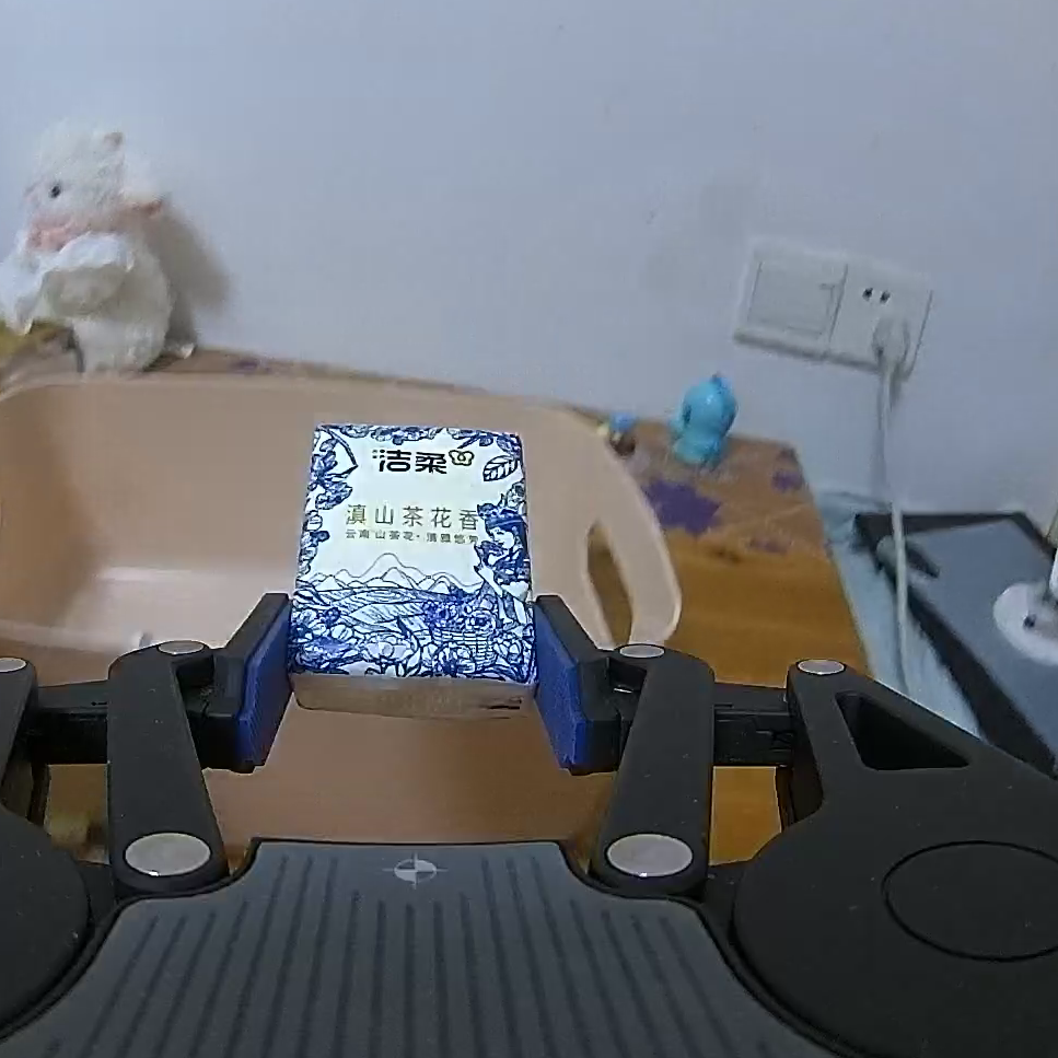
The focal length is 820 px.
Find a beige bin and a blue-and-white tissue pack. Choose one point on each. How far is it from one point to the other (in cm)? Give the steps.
Beige bin: at (148, 507), depth: about 42.6 cm
Blue-and-white tissue pack: at (409, 600), depth: about 13.4 cm
Difference in the image plane: about 14.3 cm
Depth difference = 42.6 - 13.4 = 29.2 cm
Distance = sqrt(difference in the image plane^2 + depth difference^2) = sqrt(14.3^2 + 29.2^2) = 32.5 cm
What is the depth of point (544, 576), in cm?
41.4
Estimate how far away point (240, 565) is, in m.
0.440
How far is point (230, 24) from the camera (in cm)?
65.2
